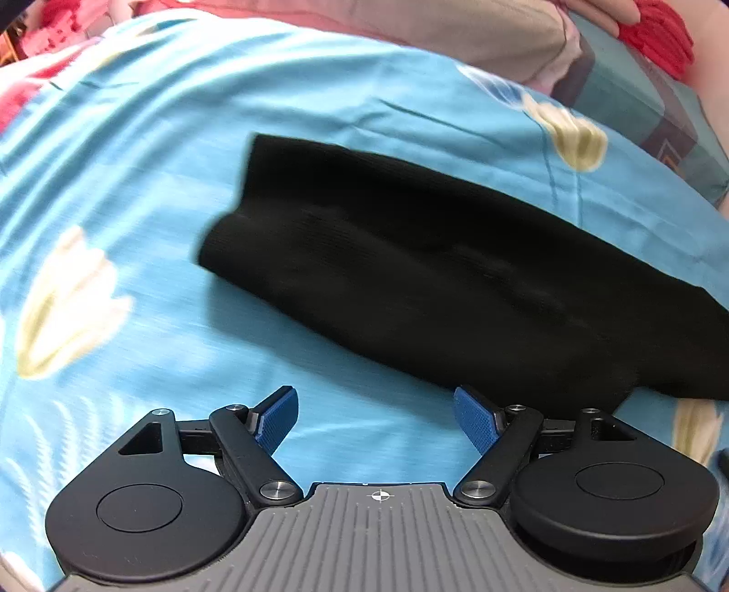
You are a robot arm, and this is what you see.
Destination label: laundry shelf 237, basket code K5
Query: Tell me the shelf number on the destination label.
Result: The destination label gives shelf 237.
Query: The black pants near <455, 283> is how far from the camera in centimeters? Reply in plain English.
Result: Roughly 23.2 cm.
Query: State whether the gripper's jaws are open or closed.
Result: The gripper's jaws are open.
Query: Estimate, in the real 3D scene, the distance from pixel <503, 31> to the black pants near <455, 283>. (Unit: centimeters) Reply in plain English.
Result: Straight line: 72.4 cm.
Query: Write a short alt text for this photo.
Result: A black garment lies on a light blue, flower-patterned sheet in front of a robotic gripper.
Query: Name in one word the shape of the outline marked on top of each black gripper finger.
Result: Circle
